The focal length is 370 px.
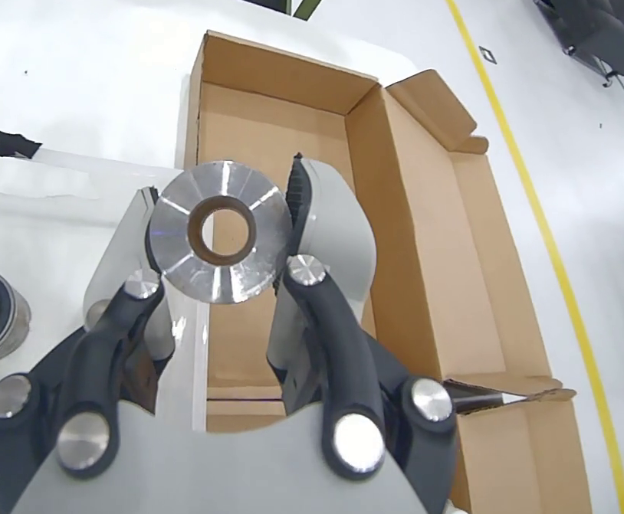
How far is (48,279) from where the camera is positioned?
0.868 feet

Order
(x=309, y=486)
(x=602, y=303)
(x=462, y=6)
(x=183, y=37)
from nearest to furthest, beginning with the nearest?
(x=309, y=486) < (x=183, y=37) < (x=602, y=303) < (x=462, y=6)

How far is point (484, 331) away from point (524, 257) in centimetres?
141.3

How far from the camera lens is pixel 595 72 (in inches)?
127.69

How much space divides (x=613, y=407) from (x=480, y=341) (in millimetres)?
1749

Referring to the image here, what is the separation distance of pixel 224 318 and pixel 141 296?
0.252 meters

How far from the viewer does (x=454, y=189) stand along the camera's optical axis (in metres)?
0.545

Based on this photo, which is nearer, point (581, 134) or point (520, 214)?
point (520, 214)

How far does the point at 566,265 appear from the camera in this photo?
6.155 ft

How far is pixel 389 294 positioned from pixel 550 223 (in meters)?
1.862

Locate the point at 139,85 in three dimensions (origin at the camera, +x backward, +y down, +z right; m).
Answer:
(-0.342, -0.179, -0.180)

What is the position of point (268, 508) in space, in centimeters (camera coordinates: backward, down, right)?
(-5.7, 3.6, -0.6)

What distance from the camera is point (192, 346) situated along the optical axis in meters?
0.225

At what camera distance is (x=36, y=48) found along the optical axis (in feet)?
0.962

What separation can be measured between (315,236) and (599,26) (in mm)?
3848

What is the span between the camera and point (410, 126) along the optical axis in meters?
0.462

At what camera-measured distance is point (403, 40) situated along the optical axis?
1798mm

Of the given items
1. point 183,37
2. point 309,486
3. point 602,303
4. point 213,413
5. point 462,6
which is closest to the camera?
point 309,486

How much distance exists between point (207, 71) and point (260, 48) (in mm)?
66

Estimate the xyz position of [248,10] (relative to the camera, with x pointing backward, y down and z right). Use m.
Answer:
(-0.446, -0.335, -0.081)

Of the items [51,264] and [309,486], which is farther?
[51,264]

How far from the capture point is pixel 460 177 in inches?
22.54

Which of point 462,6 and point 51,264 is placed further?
point 462,6
